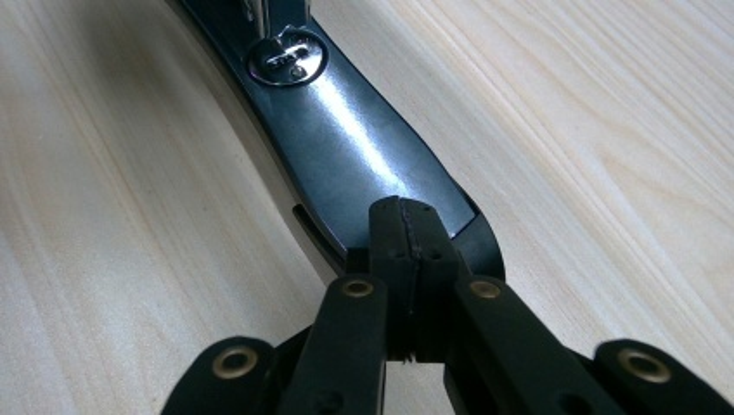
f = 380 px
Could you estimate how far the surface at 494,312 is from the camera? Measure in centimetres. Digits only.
6.5
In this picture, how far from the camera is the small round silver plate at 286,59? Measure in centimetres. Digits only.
13.2
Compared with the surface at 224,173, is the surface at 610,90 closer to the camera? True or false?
False
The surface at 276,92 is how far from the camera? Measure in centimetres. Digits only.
12.8
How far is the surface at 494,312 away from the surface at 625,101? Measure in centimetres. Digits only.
15.9
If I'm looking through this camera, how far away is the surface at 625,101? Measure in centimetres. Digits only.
17.1
